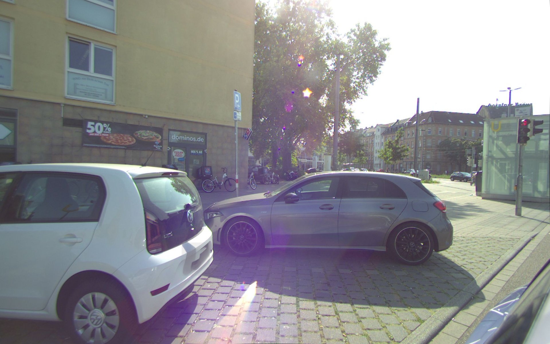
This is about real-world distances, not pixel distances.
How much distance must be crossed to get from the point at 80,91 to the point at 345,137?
67.4 feet

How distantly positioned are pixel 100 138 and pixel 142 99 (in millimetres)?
2267

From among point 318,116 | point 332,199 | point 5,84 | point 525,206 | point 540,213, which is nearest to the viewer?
point 332,199

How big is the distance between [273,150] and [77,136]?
134 ft

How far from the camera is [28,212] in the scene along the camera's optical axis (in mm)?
2516

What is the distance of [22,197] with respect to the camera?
248cm

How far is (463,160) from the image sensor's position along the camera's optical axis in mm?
78385

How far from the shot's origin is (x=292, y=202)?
185 inches

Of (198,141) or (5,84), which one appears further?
(198,141)

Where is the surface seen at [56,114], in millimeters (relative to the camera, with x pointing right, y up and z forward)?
(-7665, 1870, 10156)

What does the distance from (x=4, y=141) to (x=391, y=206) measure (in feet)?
38.9

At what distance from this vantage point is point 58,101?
9.95 m

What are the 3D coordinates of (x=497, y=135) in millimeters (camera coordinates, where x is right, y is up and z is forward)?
(11986, 1691, 15074)

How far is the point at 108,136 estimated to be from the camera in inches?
444

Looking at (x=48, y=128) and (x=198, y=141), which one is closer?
(x=48, y=128)

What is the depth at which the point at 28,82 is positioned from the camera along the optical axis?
9571mm

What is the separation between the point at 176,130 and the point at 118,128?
245 cm

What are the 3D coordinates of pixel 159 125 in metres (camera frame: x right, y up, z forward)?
(-4.93, 1.86, 12.55)

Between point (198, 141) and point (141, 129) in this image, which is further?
point (198, 141)

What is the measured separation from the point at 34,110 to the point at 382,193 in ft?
37.3

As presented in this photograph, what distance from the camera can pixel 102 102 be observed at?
11.0 metres

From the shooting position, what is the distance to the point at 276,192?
5.00 metres

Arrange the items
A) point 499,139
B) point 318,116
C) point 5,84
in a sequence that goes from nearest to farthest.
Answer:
point 5,84, point 499,139, point 318,116
